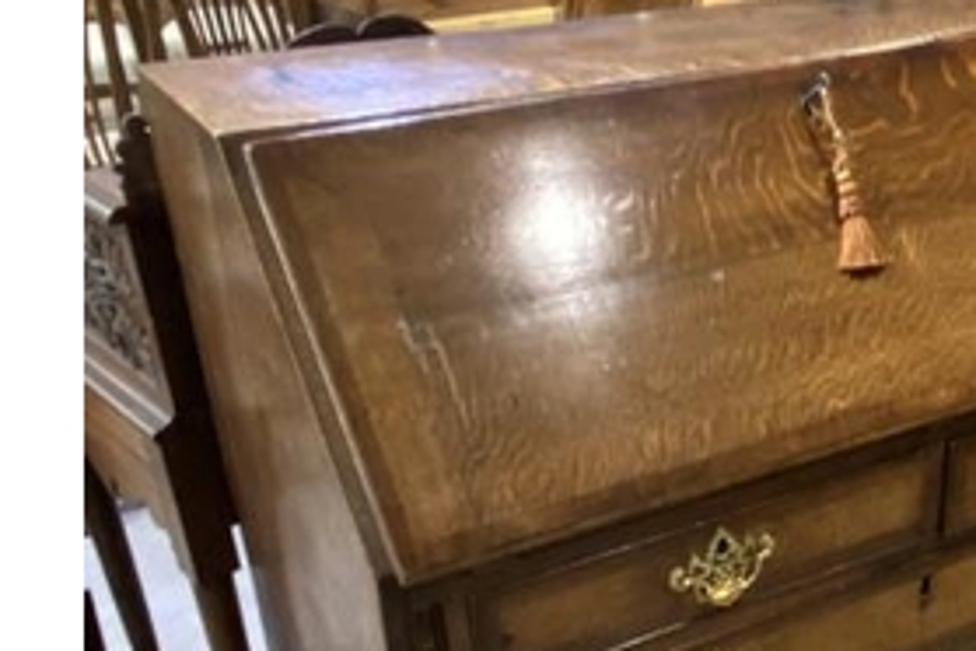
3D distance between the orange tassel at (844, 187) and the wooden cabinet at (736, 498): 0.3 m
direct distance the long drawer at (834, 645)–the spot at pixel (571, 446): 0.3 m
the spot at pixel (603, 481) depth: 1.3 m
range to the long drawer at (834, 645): 1.5 m
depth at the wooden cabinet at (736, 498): 1.4 m
